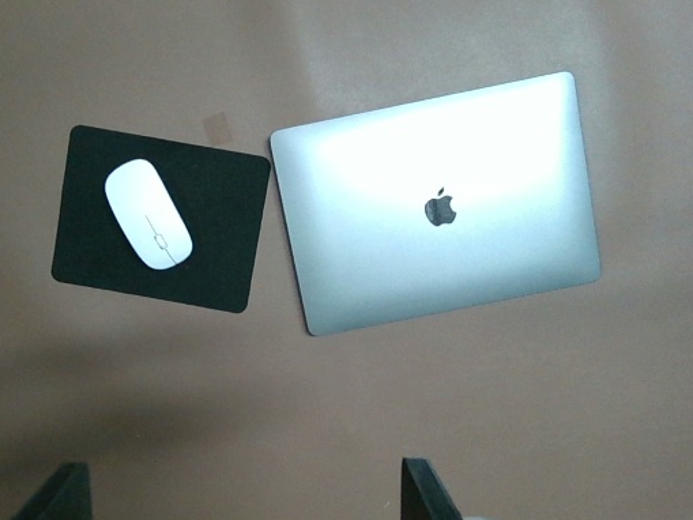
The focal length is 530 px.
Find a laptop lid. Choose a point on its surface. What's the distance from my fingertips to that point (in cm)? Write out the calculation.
Where the fingertips would meet: at (248, 472), depth ~ 16.4 cm
Laptop lid: at (443, 204), depth ~ 52.5 cm
Ahead = object depth - fingertip depth = 52.5 - 16.4 = 36.1 cm
Right of the fingertips ~ 17.1 cm
Down from the fingertips ~ -13.0 cm
Straight-line distance = sqrt(ahead**2 + right**2 + down**2) = sqrt(36.1**2 + 17.1**2 + (-13.0)**2) = 42.0 cm
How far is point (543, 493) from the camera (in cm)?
56.4
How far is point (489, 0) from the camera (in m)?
0.509
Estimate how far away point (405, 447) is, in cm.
56.2
